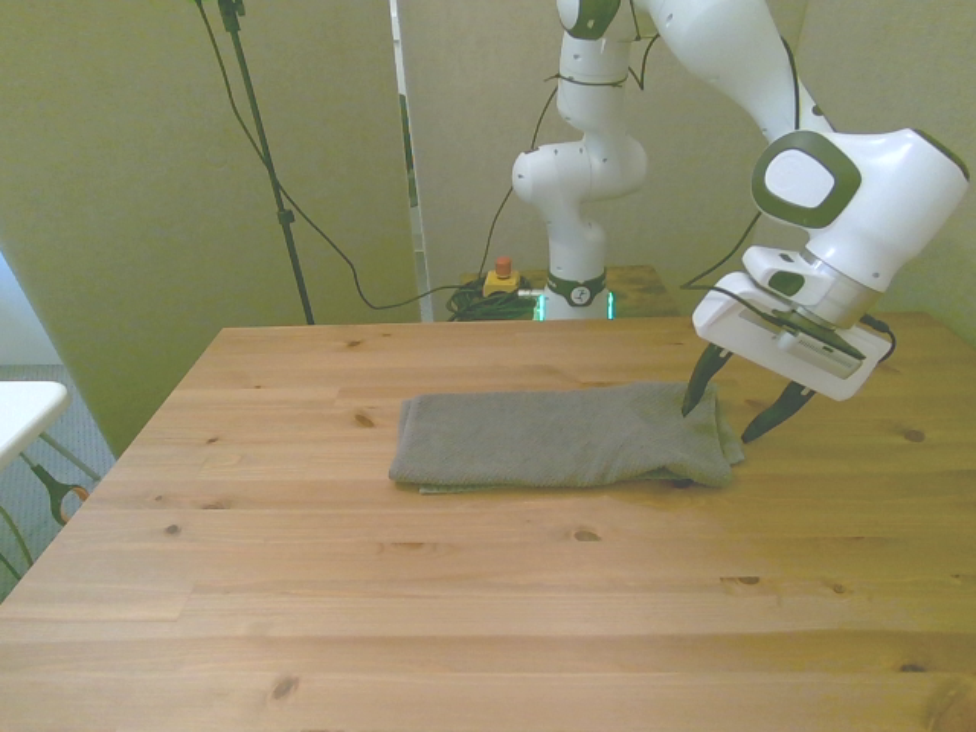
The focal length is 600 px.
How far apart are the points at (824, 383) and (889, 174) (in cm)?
22.2
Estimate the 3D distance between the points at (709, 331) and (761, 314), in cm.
5.4
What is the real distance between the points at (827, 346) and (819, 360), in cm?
1.6
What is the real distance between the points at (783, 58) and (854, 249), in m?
0.269
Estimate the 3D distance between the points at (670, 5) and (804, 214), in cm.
29.5
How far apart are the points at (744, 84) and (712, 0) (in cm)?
10.6
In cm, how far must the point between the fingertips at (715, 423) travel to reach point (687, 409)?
4.8
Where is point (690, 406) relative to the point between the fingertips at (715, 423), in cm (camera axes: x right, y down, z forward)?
-3.8, -2.1, -2.1
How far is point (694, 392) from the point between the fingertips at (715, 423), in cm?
6.0
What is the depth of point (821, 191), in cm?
57.1
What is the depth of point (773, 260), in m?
0.600
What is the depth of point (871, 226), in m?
0.551
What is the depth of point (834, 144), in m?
0.573
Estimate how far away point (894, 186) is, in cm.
53.8
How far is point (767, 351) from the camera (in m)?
0.641
